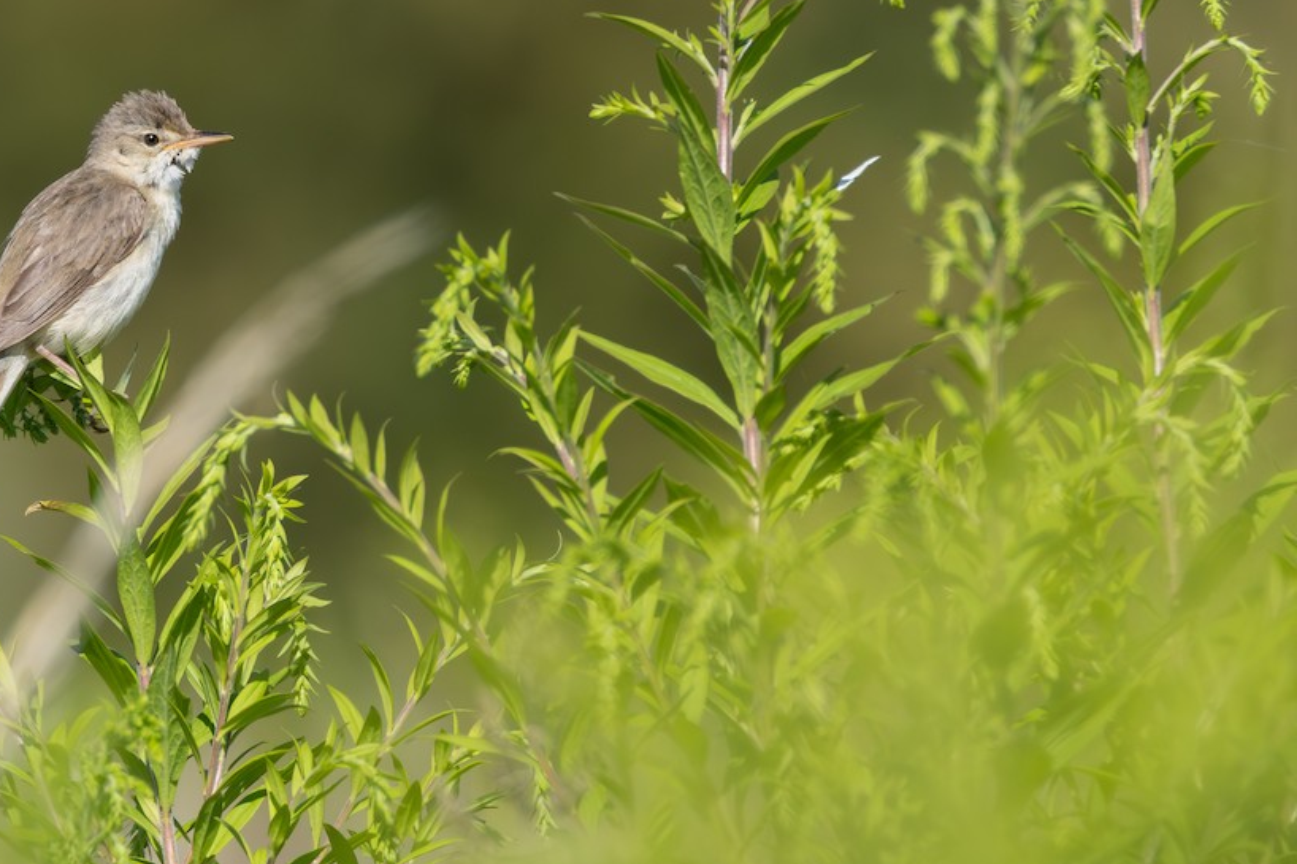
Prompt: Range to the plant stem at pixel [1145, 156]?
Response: about 896 mm

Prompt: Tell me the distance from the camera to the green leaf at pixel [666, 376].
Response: about 873 mm

